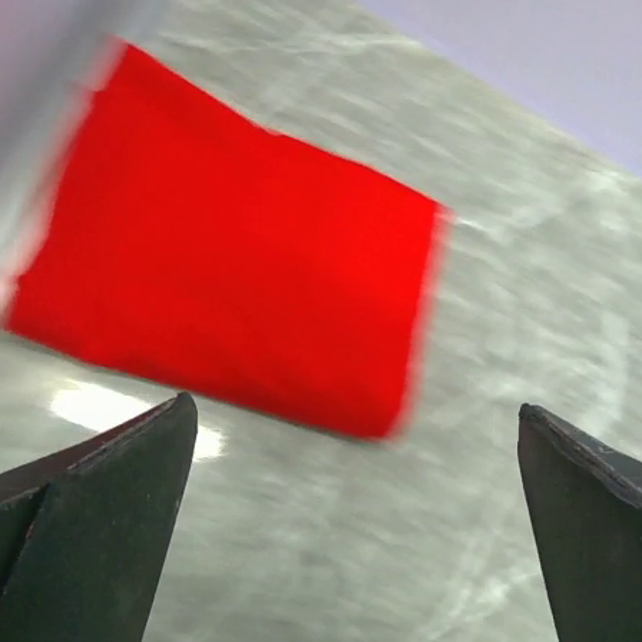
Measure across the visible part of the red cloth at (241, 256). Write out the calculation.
Real span ≈ 26.3 cm
Edge pixels: (60, 185), (420, 328)
Span in the image = √((420 − 60)² + (328 − 185)²) = 387 px
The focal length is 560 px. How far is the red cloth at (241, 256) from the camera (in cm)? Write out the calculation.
Depth = focal length × real span / span in the image = 560 × 26.3 / 387 = 38.1 cm
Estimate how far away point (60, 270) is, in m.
0.345
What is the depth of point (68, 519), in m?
0.088
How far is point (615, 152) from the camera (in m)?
0.578
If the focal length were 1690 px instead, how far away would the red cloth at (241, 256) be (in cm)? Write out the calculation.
Depth = focal length × real span / span in the image = 1690 × 26.3 / 387 = 114.9 cm
